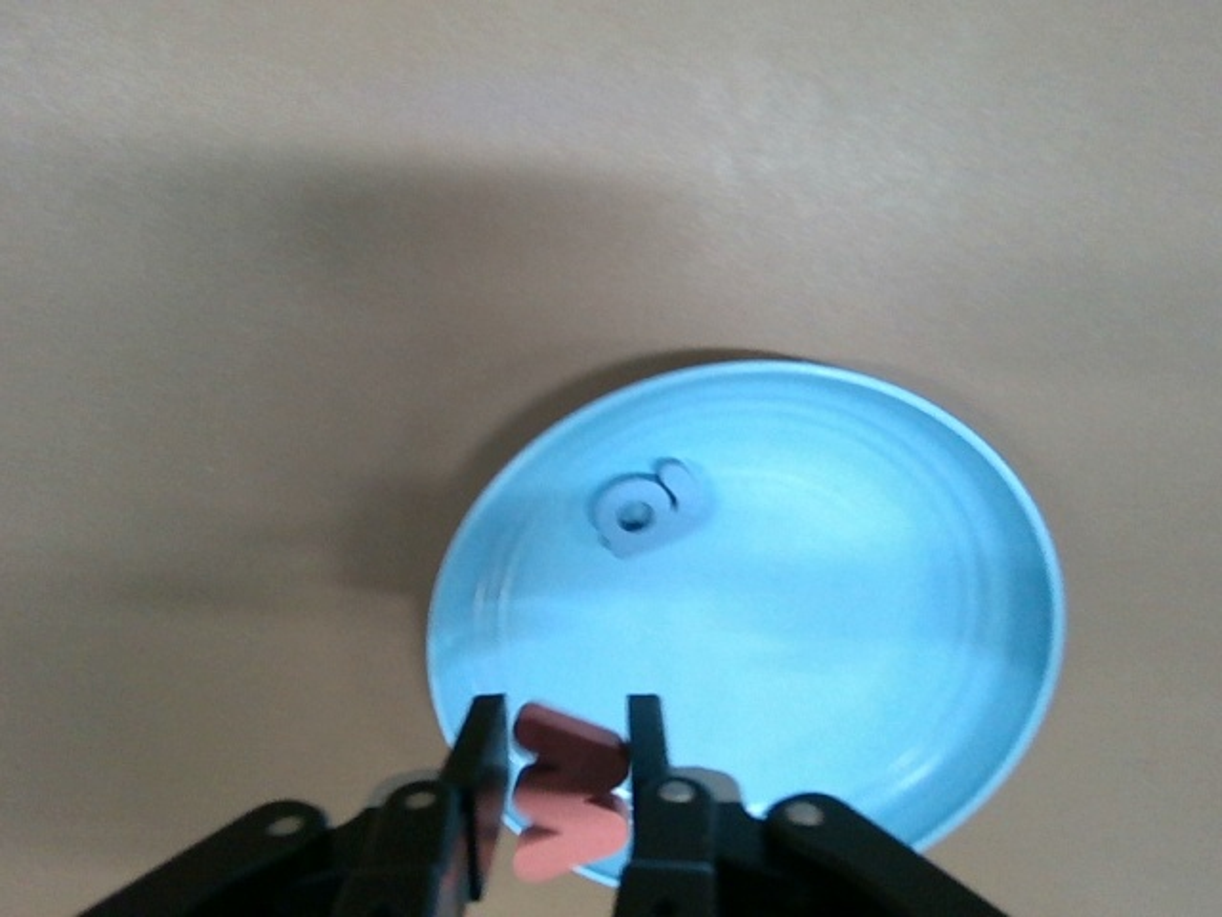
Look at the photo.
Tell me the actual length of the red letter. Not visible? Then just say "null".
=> Best guess, 3.2 cm.
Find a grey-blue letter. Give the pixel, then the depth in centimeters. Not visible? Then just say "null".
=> (648, 509), 22.8 cm
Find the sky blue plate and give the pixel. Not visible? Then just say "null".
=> (860, 575)
